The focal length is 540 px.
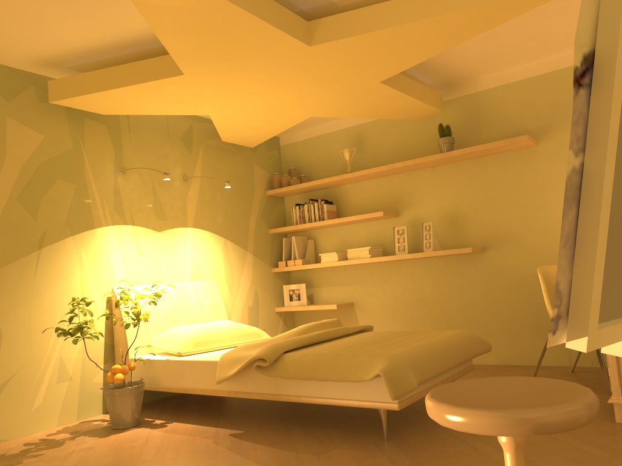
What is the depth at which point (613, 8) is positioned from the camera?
492mm

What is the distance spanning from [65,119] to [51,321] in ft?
4.69

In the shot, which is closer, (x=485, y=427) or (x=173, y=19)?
(x=485, y=427)

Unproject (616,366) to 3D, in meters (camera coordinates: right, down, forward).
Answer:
(1.51, 0.66, 2.65)

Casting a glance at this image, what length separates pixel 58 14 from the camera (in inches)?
118

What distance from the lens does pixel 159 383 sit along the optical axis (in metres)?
3.59

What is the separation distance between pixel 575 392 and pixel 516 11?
93.6 inches

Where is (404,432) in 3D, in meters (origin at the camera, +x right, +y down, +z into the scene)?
(0.48, 1.03, 2.77)

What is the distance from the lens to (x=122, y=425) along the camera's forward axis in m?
3.35

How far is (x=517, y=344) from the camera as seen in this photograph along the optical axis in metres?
4.35

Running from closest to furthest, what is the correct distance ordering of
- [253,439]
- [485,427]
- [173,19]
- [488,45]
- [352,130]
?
[485,427] < [173,19] < [253,439] < [488,45] < [352,130]

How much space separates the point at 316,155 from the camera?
5.57m

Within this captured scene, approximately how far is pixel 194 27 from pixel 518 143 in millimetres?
2628

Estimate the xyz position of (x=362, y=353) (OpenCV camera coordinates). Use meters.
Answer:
(0.26, 0.62, 2.76)

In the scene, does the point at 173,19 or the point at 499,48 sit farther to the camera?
the point at 499,48

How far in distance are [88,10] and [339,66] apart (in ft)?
4.87

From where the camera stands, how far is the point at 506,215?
4.43m

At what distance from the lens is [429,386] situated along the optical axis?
286 centimetres

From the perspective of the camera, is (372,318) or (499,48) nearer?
(499,48)

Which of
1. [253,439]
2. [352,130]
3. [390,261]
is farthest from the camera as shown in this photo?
[352,130]

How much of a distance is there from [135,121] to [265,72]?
1471 mm

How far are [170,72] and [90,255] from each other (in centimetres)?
146

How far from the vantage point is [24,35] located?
318 cm
